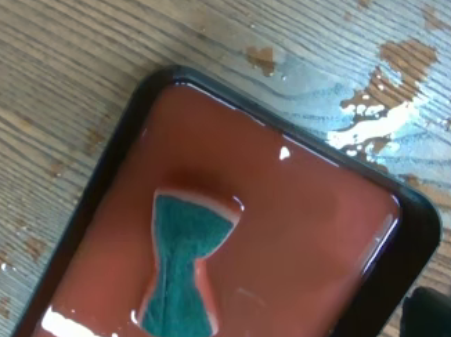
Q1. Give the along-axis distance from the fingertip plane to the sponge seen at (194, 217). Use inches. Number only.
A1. 5.8

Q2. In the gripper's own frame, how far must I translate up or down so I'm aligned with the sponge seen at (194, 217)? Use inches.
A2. down: 3.1

